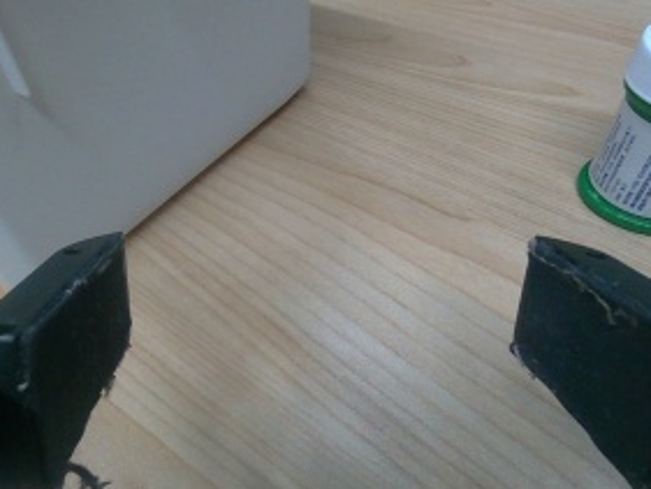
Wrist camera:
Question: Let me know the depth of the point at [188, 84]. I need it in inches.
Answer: 6.4 inches

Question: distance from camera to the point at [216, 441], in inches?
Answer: 5.0 inches

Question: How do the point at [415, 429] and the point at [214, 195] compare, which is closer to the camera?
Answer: The point at [415, 429]

